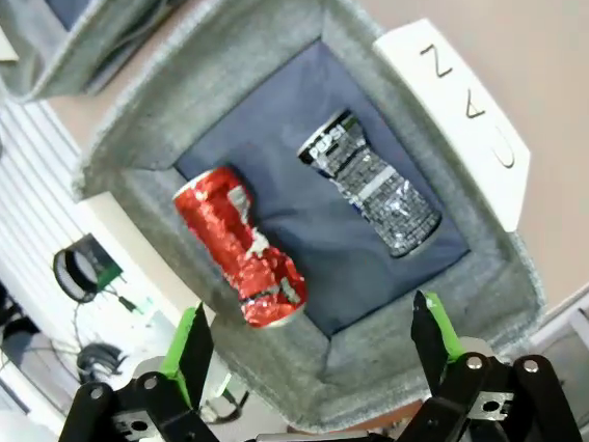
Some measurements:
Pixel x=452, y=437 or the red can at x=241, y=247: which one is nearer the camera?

Pixel x=452, y=437

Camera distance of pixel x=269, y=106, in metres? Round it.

Roughly 0.26m

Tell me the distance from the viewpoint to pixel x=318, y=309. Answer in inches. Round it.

Roughly 12in

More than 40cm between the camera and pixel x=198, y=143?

No

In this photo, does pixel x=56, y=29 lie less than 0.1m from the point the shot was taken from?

No

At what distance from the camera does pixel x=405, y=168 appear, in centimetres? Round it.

Roughly 25cm

